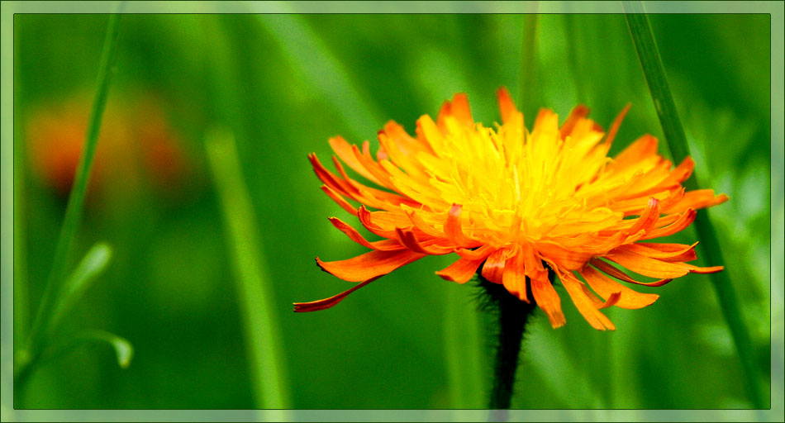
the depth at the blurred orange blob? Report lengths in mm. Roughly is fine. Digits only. 173
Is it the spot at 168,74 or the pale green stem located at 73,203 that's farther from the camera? spot at 168,74
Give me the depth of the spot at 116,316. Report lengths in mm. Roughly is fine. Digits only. 162
